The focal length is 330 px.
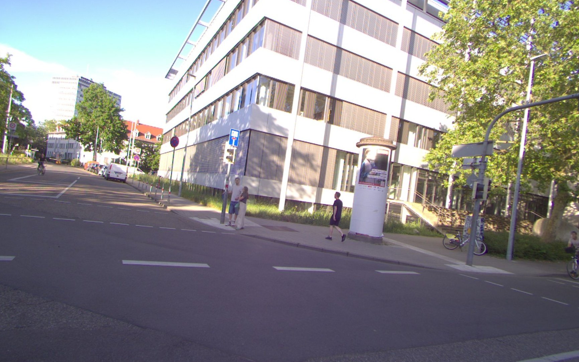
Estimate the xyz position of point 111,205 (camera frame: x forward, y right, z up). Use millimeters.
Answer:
(13664, -7498, -994)

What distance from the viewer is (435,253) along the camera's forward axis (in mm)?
13587

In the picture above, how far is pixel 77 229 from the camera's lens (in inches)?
297

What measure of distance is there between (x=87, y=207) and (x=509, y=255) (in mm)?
17338

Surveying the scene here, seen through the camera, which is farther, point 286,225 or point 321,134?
point 321,134

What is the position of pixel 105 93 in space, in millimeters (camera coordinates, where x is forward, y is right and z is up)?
(75100, -42313, 19474)

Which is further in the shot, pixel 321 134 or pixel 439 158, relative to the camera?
pixel 321 134

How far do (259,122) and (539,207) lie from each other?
41.9 metres

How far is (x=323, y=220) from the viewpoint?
55.7 ft

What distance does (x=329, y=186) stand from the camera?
25.9 m

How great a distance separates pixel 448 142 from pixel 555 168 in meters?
8.75

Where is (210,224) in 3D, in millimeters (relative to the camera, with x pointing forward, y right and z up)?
(12805, -3096, -1636)

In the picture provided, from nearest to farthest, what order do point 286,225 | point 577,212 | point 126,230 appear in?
point 126,230, point 286,225, point 577,212

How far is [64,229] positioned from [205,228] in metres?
4.67

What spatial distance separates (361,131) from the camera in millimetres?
27312

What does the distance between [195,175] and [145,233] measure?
27.4m

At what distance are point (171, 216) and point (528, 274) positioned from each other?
13.7m

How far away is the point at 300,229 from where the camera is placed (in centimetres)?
1449

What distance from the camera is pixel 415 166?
30.2 meters

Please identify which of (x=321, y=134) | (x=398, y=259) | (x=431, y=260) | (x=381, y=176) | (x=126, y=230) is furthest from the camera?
(x=321, y=134)

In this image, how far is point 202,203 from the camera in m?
19.4

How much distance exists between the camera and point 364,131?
90.0 ft

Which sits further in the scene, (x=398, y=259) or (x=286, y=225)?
(x=286, y=225)
